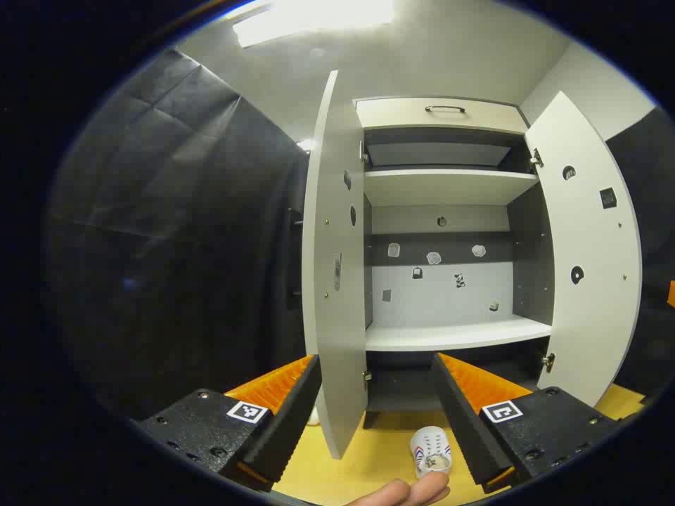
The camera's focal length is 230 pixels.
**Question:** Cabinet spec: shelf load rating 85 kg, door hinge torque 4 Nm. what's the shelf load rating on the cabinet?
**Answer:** The shelf load rating is 85 kg.

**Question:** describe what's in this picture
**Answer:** A fisheye wrist view shows two gripper fingers in front of a tall cabinet with its doors open, with a patterned cup and part of a human hand near the bottom.

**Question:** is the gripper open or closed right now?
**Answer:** The gripper is open.

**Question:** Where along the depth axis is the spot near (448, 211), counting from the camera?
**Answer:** It's about 647 mm away.

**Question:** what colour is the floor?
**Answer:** The floor is yellow.

